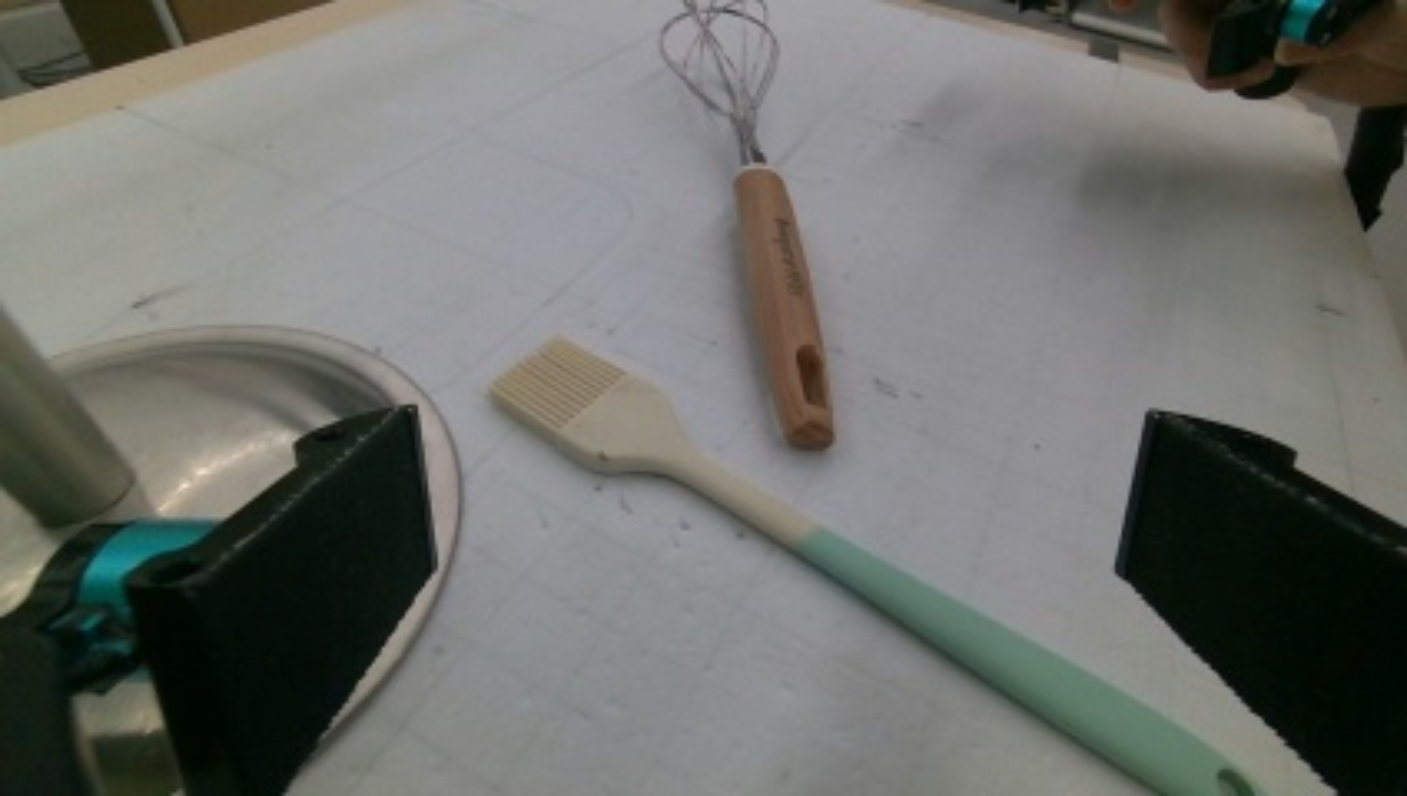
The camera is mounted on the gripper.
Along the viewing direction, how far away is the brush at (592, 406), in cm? 19.9 centimetres.
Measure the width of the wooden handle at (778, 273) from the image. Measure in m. 0.018 metres.
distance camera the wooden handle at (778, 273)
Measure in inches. 9.0 inches.
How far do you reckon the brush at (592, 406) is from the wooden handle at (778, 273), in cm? 7.5 centimetres.
